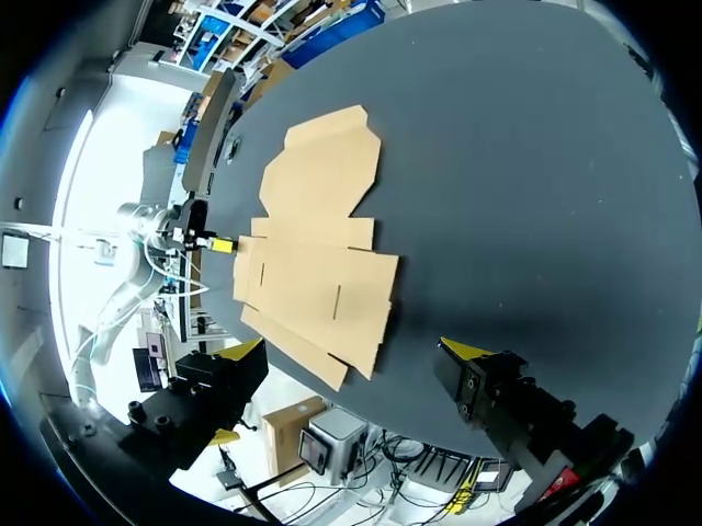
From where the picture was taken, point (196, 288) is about 50.6 inches away.
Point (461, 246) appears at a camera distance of 7.9 inches.
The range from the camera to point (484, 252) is 7.4 inches.
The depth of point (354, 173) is 11.3 inches.
